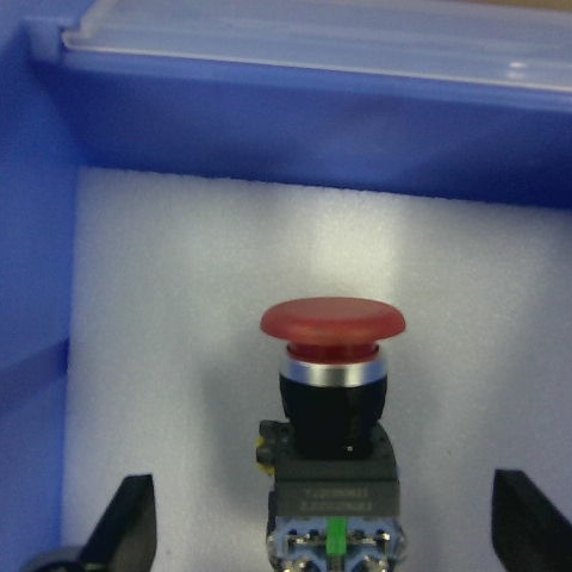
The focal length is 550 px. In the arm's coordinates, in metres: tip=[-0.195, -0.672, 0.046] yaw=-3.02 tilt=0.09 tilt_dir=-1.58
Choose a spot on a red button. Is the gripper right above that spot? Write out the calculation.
Red button: pixel (327, 330)
Going straight down, the gripper lands at: (320, 485)
Gap right in the image ≈ 0.001 m
Gap up in the image ≈ 0.046 m
Image right, in the arm's axes = (cos(yaw), sin(yaw)) = (cos(-3.02), sin(-3.02)) = (-0.993, -0.121)
Image up, in the arm's axes = (-sin(yaw), cos(yaw)) = (0.121, -0.993)
Move = gap right * image right + gap up * image up = 0.001 * (-0.993, -0.121) + 0.046 * (0.121, -0.993) = (0.005, -0.046) m
Goal = tip + move = (-0.195, -0.672) + (0.005, -0.046) = (-0.190, -0.718) m
Distance to move = sqrt(0.005^2 + (-0.046)^2) = 0.046 m
Lined up (within 0.02 m)? 0.046 >= 0.02, so no
